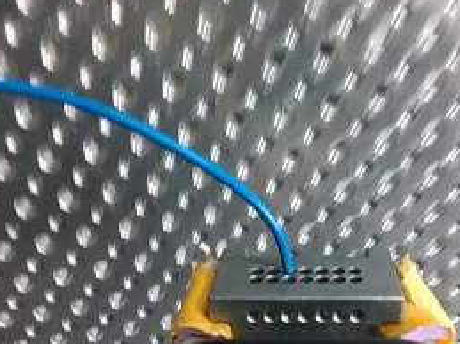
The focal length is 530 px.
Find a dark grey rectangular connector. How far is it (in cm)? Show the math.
Pixel: (333, 302)
Edges: (210, 296), (401, 293)
Span in pixels = √((401 − 210)² + (296 − 293)²) = 191 px
True span ≈ 4.1 cm
Distance = focal length × true span ÷ span in pixels = 530 × 4.1 ÷ 191 = 11.4 cm
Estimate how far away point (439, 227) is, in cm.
25.3
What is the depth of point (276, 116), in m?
0.219
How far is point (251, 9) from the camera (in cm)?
19.4
